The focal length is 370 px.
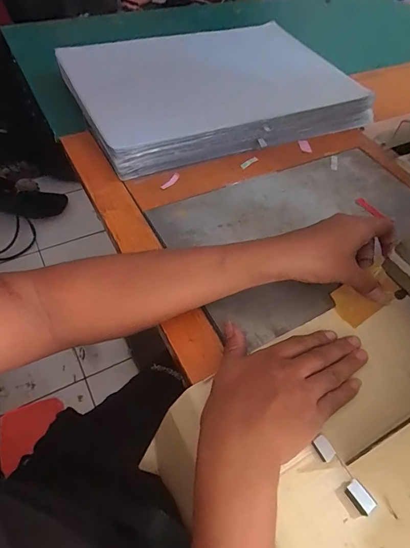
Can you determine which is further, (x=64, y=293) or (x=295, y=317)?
(x=295, y=317)

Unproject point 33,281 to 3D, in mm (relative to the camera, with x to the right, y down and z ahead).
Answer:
(-162, 7, 348)

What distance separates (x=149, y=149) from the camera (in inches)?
20.47

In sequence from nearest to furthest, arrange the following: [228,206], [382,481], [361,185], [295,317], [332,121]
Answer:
[382,481], [295,317], [228,206], [361,185], [332,121]

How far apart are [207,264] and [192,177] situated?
0.228 metres

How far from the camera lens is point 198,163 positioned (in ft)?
1.890

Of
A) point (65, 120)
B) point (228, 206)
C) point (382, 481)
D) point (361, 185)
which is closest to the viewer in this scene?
point (382, 481)

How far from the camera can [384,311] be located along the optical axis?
1.387 feet

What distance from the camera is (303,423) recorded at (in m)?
0.297

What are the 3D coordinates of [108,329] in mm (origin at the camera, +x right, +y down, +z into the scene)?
(-96, 55, 367)

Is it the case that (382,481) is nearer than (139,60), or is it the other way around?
(382,481)

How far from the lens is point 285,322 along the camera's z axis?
1.323 feet

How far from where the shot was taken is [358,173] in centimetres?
59.4

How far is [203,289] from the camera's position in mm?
373

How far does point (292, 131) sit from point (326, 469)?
0.509m

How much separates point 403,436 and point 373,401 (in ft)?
0.121

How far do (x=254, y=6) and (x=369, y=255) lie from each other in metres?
0.941

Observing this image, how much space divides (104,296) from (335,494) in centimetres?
26.4

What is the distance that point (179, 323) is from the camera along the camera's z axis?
38.9 centimetres

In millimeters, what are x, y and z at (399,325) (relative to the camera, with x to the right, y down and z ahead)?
(219, 58, 414)

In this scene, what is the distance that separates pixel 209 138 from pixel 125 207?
0.553 feet

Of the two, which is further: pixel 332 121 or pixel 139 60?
pixel 139 60

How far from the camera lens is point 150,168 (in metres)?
0.545
